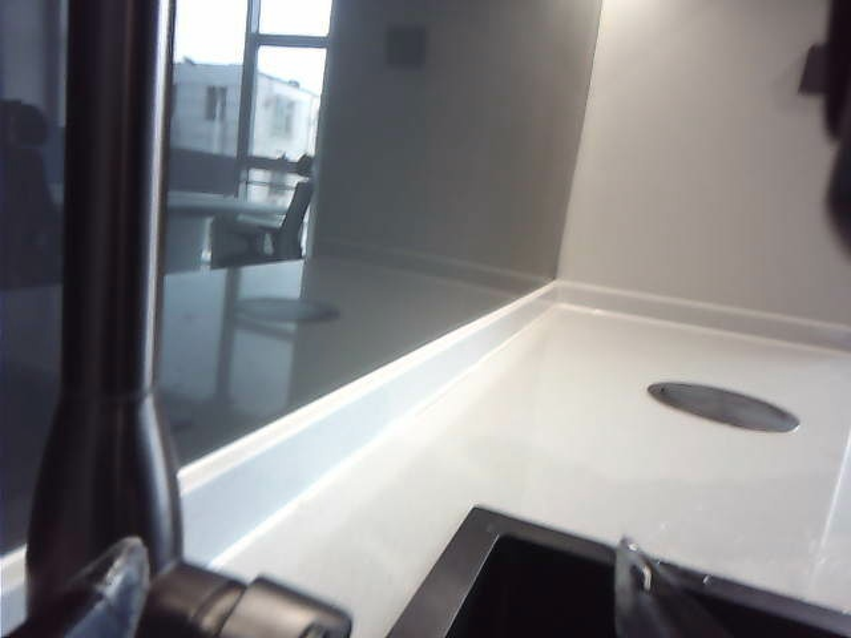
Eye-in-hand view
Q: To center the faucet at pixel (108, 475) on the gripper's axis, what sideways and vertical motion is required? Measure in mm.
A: Go 79 mm to the left and 36 mm down.
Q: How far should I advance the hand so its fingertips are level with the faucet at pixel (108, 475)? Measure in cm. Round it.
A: Estimated 6 cm.
